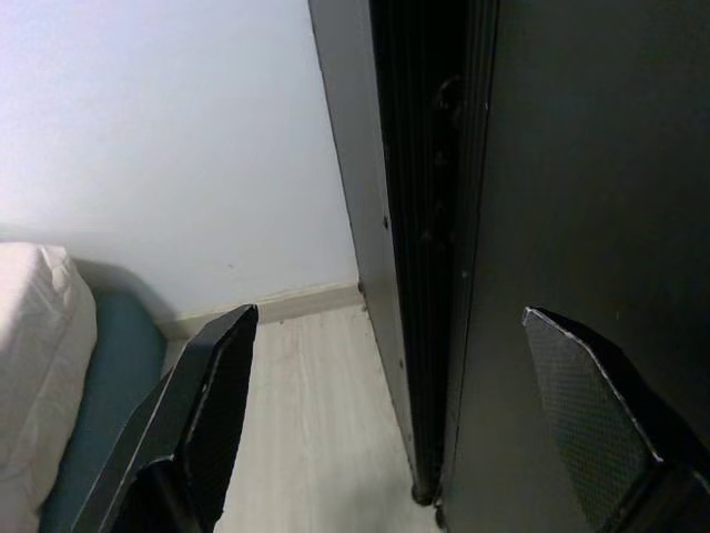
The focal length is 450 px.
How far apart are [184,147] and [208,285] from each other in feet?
1.057

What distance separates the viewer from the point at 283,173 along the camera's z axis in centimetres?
79.1

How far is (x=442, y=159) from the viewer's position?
0.224 meters

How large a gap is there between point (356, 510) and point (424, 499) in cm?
12.8

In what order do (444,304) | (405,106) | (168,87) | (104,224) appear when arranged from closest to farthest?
(405,106)
(444,304)
(168,87)
(104,224)

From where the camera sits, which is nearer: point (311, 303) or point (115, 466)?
point (115, 466)

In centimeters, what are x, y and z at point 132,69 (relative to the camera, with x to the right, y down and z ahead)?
(-31.7, -27.7, 64.2)

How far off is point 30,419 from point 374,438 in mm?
532

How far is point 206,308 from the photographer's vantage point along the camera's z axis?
99.7 cm

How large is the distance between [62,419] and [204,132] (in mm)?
484

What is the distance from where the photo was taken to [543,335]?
10.1 cm

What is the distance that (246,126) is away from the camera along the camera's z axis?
0.723 metres

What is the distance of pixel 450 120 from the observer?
207 millimetres

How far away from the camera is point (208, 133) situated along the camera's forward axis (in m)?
0.723

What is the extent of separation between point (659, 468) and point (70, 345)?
2.771 feet

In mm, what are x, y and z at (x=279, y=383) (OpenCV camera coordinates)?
(-158, 244, 932)

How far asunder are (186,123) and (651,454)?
0.753 m

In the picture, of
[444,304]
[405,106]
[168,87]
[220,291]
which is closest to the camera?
[405,106]

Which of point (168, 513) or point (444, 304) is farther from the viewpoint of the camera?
point (444, 304)

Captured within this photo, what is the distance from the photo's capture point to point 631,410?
0.071 meters

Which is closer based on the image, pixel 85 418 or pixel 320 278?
pixel 85 418

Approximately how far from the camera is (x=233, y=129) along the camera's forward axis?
723 mm

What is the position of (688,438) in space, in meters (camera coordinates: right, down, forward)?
(0.049, 0.025, 0.067)
